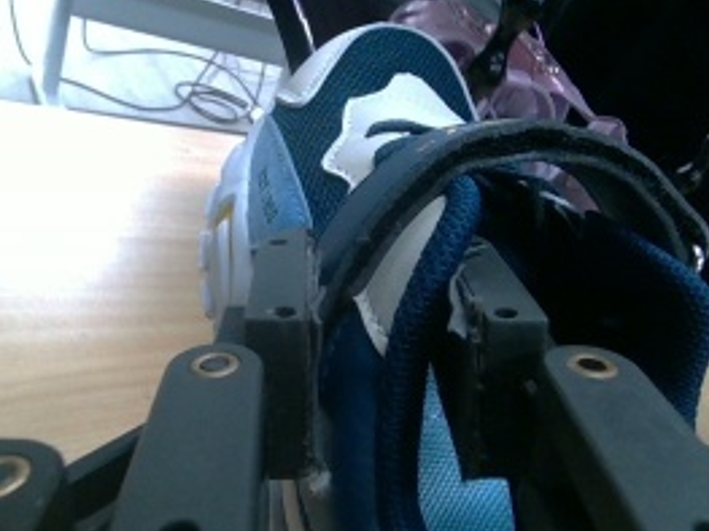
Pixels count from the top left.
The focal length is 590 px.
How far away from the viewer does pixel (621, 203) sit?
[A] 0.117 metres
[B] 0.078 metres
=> A
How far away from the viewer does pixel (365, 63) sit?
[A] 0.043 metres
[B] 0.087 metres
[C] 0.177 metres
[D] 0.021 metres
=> C
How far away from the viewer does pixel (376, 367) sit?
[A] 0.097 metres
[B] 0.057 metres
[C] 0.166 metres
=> A
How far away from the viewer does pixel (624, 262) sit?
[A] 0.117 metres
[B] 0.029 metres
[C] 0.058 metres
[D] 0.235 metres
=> A
